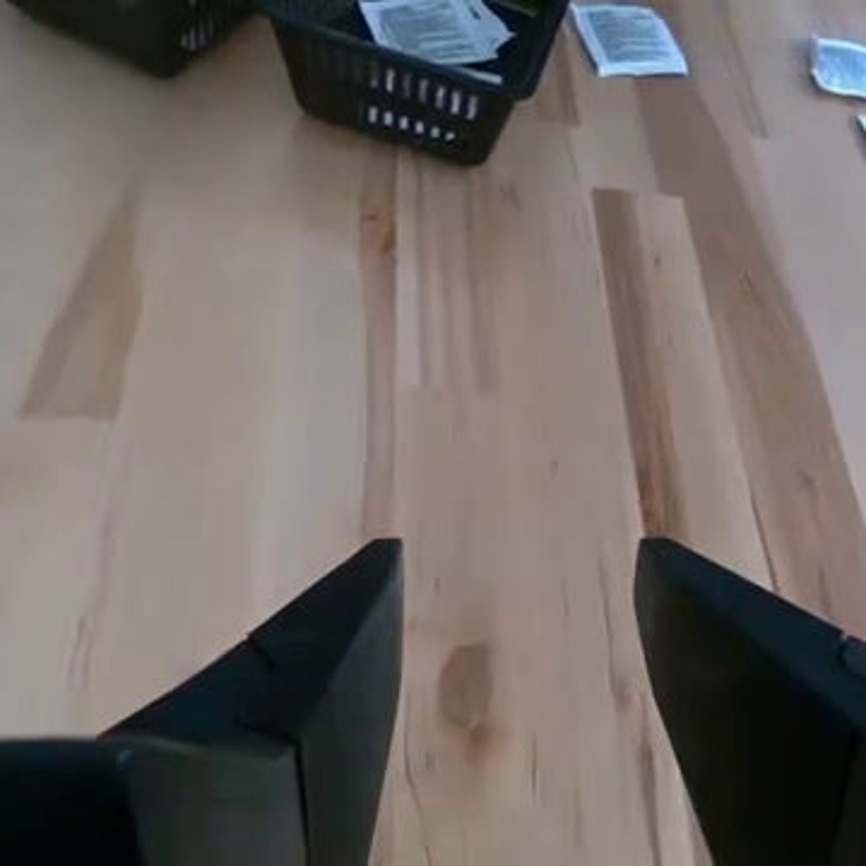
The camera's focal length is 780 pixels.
If a laser pointer held at the square white packet located at [852, 73] put its dot on the small packet located at [648, 51], in which direction across the image was it shining, left or right?
Answer:
Left.
Which side of the square white packet located at [852, 73] is the inner side, facing the small packet located at [648, 51], in the image, left or right?
Answer:
Left.
